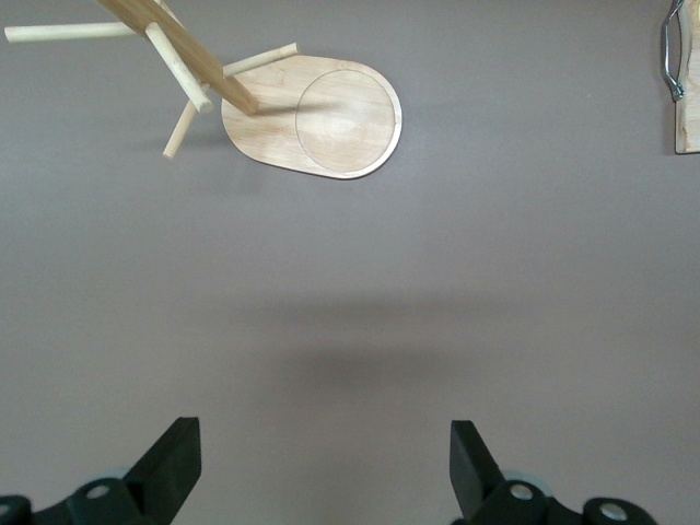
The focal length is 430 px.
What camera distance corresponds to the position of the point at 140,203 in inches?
21.35

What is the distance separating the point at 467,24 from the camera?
0.494 meters

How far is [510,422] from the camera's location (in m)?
0.558

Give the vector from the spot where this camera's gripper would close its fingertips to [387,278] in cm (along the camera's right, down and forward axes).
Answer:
(5.4, -4.8, 37.6)

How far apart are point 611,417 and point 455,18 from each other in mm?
539

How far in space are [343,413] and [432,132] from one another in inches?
14.94

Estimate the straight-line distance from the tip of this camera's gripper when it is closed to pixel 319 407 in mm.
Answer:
424

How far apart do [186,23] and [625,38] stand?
51.9 cm

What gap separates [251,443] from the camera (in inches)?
22.81

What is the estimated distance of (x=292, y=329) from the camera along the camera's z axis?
1.821 feet

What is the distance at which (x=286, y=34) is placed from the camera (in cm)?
50.6

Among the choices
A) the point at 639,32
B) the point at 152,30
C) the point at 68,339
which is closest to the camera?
the point at 152,30

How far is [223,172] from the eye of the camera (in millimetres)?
532

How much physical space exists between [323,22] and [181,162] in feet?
0.800

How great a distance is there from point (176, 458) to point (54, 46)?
60.3 cm

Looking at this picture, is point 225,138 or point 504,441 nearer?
point 225,138

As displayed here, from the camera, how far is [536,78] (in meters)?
0.499

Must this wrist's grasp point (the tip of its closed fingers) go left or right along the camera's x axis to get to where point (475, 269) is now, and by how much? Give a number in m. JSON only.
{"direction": "right", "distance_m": 0.163}

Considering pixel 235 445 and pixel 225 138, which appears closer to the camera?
pixel 225 138

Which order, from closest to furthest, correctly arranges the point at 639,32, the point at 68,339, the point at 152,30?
1. the point at 152,30
2. the point at 639,32
3. the point at 68,339

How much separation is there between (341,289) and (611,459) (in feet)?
1.393

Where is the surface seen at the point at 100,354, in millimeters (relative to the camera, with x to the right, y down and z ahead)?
(-345, 119, 573)

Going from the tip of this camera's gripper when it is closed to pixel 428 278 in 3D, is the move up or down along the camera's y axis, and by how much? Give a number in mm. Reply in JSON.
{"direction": "up", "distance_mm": 48}

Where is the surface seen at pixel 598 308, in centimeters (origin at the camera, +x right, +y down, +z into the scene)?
(31.0, 5.3, 53.2)

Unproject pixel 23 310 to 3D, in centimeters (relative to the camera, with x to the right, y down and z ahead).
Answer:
(-44.7, 5.8, 56.9)

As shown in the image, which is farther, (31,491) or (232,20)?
(31,491)

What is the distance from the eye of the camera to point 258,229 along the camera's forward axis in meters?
0.540
